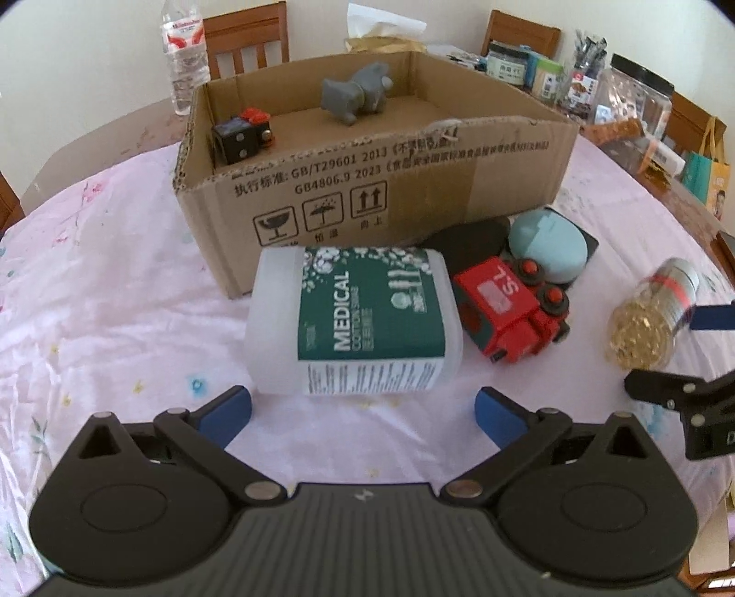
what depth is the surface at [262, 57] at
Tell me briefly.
The surface at [262, 57] is at a depth of 0.912 m.
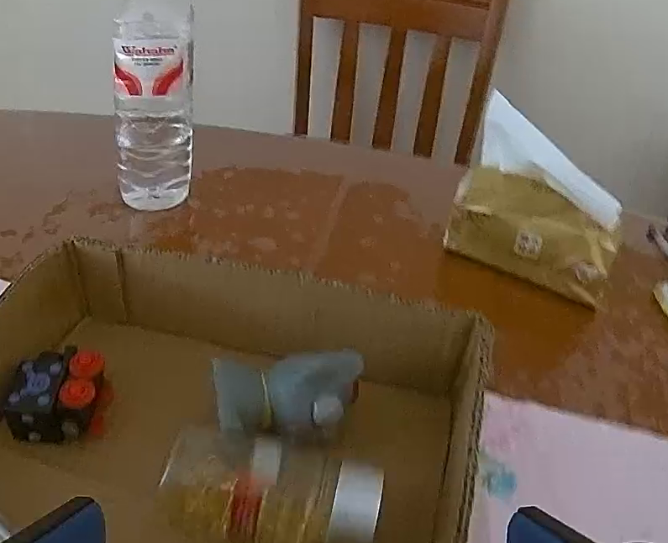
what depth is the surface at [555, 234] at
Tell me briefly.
The surface at [555, 234] is at a depth of 0.441 m.
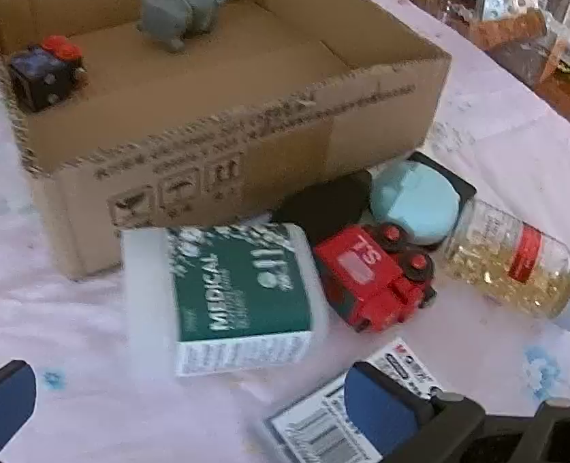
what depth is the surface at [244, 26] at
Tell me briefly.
The surface at [244, 26] is at a depth of 0.413 m.
